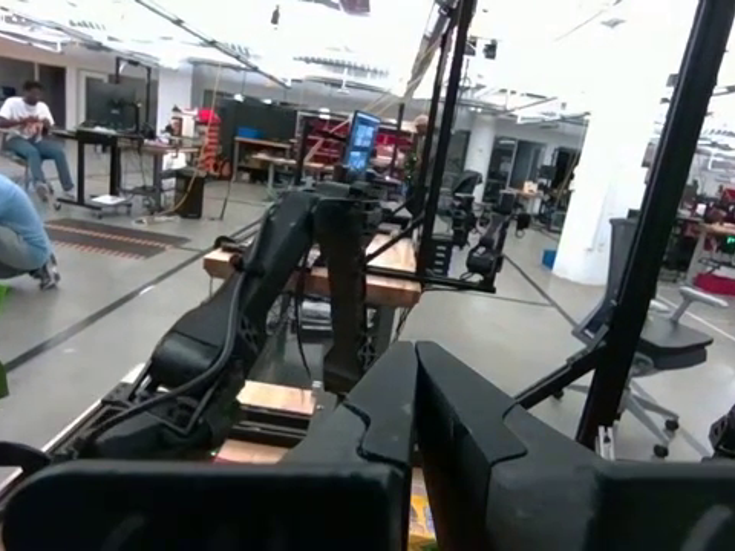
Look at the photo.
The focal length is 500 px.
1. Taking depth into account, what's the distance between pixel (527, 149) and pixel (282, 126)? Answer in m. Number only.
2.7
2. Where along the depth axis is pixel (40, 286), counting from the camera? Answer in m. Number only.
3.6
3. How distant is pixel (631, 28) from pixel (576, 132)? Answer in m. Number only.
1.1
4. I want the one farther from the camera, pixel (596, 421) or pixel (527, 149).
pixel (527, 149)
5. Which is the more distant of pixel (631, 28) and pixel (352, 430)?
pixel (631, 28)
